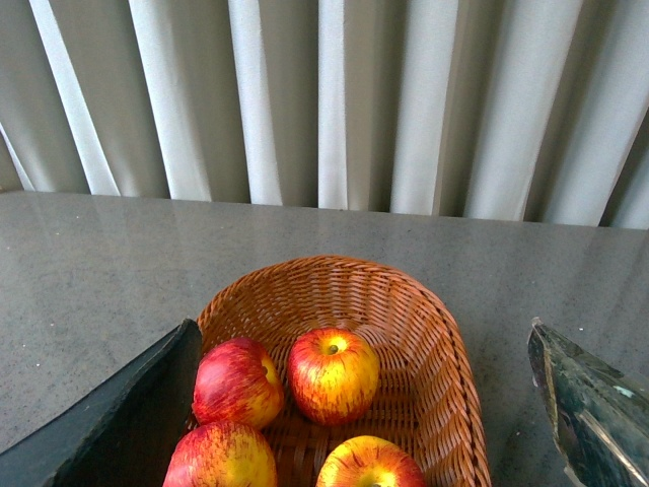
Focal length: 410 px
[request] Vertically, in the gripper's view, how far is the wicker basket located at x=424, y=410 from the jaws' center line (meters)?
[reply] 0.203 metres down.
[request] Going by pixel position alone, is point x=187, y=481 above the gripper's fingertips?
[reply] No.
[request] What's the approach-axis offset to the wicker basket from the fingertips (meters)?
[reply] 0.138 metres.
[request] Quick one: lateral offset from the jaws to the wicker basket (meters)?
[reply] 0.072 metres right.
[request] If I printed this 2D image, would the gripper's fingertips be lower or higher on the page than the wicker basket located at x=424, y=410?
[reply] Higher.
